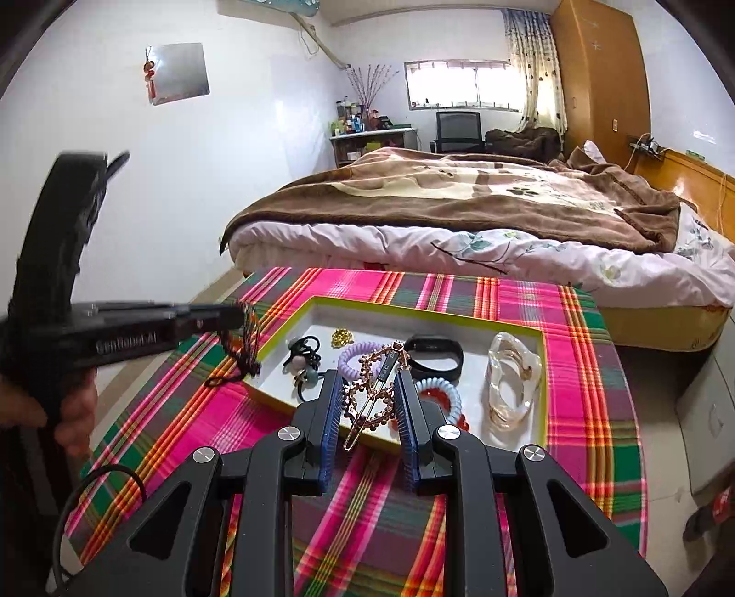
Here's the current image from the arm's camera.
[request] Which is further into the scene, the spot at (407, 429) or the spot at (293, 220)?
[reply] Of the spot at (407, 429) and the spot at (293, 220), the more distant from the viewpoint is the spot at (293, 220).
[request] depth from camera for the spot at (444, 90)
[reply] In this image, the depth of the spot at (444, 90) is roughly 2.05 metres.
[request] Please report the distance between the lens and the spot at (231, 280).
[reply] The photo places the spot at (231, 280) at a depth of 1.58 metres.
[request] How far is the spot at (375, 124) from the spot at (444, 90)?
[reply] A straight line from the spot at (375, 124) to the spot at (444, 90) would be 0.78 metres long.
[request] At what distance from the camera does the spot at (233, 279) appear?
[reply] The z-distance from the camera to the spot at (233, 279) is 1.60 metres.
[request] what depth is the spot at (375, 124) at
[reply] The depth of the spot at (375, 124) is 2.33 metres.
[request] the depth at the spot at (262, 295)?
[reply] Seen from the camera, the spot at (262, 295) lies at a depth of 0.44 metres.
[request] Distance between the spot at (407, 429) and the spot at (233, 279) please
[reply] A string stretched from the spot at (407, 429) to the spot at (233, 279) would measure 1.74 metres.
